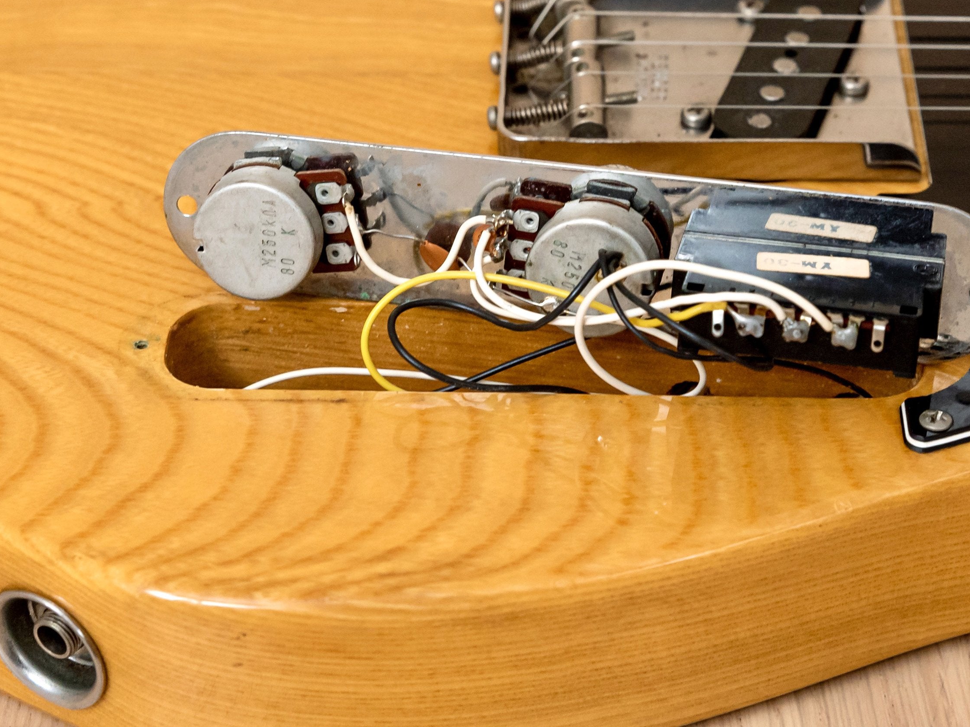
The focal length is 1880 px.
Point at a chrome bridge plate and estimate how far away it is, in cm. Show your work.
Location: (707, 65)
Endpoints: (493, 54), (911, 83)
Size in pixels = √((911 - 493)² + (83 - 54)²) = 419 px
Actual size ≈ 8.8 cm
Depth = focal length × actual size / size in pixels = 1880 × 8.8 / 419 = 39.5 cm
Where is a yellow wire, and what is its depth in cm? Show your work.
Location: (504, 281)
Endpoints: (364, 321), (723, 304)
Size in pixels = √((723 - 364)² + (321 - 304)²) = 359 px
Actual size ≈ 6.4 cm
Depth = focal length × actual size / size in pixels = 1880 × 6.4 / 359 = 33.5 cm
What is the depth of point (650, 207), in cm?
32.9
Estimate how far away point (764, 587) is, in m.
0.317
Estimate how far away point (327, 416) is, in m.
0.328
